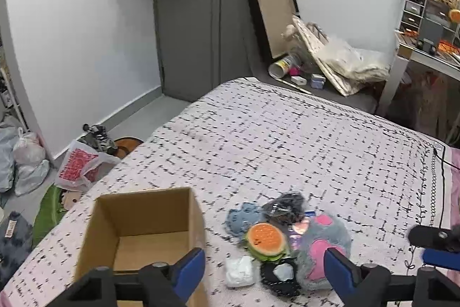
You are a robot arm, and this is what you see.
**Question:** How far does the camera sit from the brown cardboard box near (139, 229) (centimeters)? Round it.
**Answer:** 38 cm.

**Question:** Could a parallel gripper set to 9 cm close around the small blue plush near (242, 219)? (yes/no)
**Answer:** yes

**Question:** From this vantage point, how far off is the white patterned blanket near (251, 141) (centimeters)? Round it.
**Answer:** That's 57 cm.

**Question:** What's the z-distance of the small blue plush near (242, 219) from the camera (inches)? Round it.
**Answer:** 16 in from the camera.

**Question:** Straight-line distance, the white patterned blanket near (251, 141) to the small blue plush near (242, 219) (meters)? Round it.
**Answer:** Around 0.23 m, point to point.

